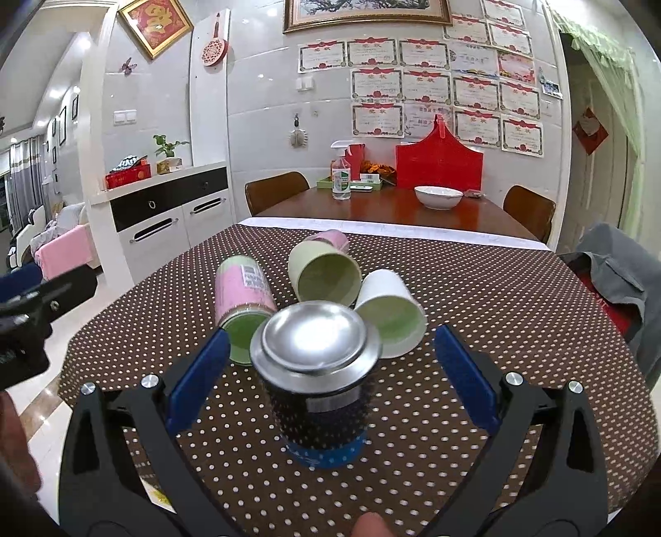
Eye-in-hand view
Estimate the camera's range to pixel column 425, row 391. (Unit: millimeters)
201 millimetres
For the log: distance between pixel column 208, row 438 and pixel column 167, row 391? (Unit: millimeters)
150 millimetres
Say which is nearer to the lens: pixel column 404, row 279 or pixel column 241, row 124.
pixel column 404, row 279
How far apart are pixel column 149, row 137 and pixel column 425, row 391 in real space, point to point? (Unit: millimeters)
1856 millimetres
